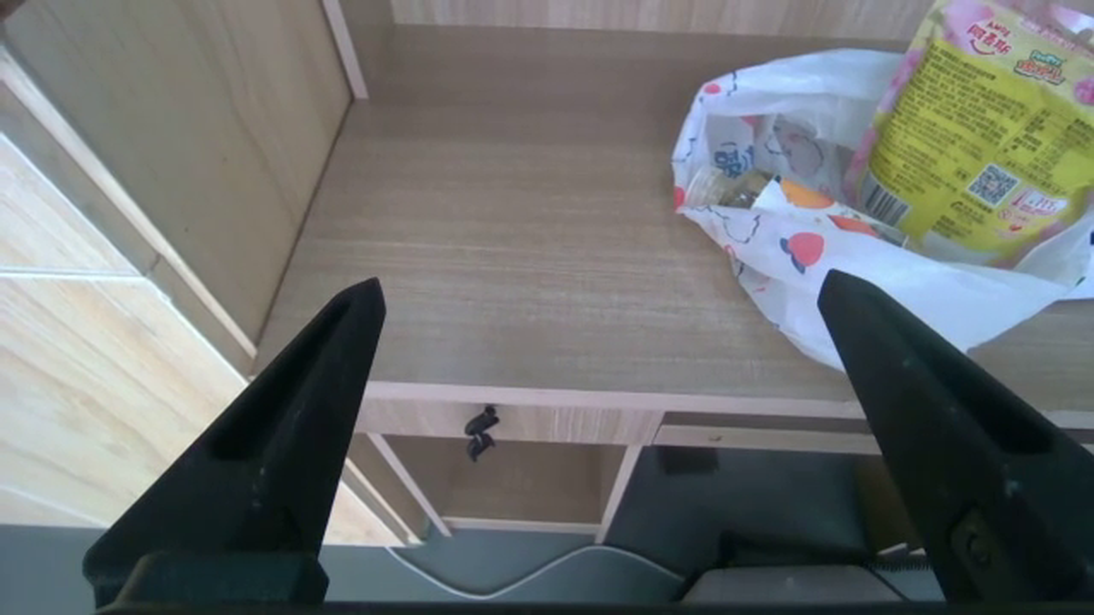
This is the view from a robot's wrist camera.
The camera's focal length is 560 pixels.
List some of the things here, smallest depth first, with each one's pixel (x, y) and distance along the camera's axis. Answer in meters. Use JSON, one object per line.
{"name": "yellow snack pouch", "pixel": [980, 149], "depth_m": 0.409}
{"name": "white plastic bag", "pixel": [802, 118], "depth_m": 0.543}

